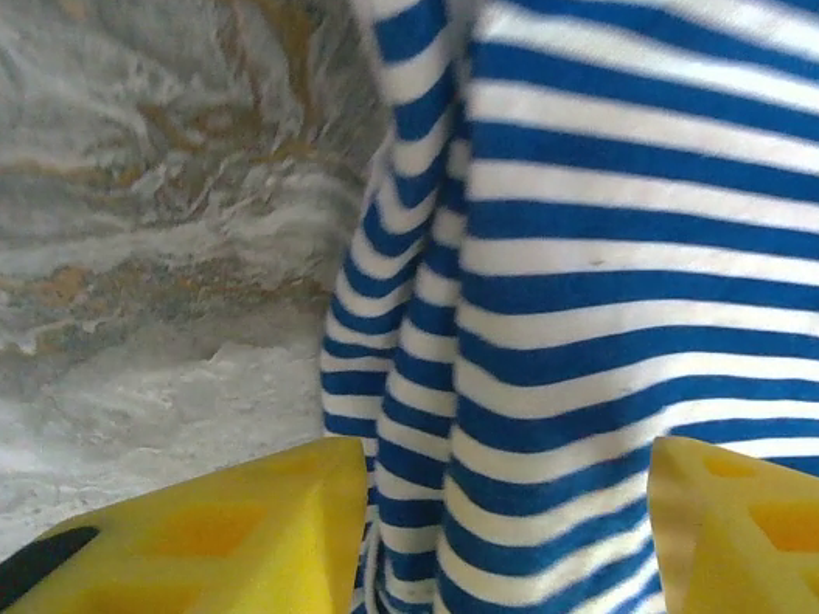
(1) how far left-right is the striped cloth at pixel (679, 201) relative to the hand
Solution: Right by 0.025 metres
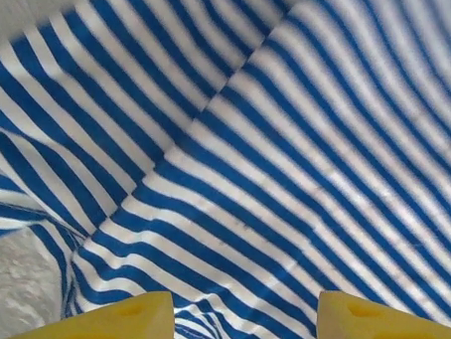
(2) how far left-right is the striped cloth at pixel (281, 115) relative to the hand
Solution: Right by 0.013 metres
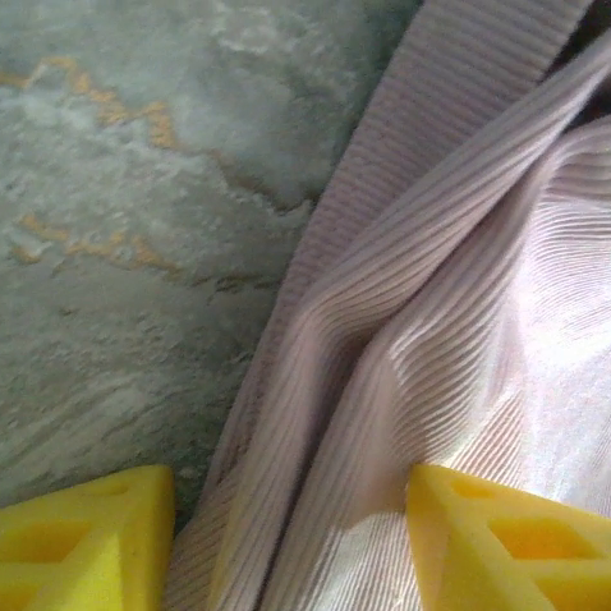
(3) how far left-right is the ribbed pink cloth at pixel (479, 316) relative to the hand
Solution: Right by 0.030 metres
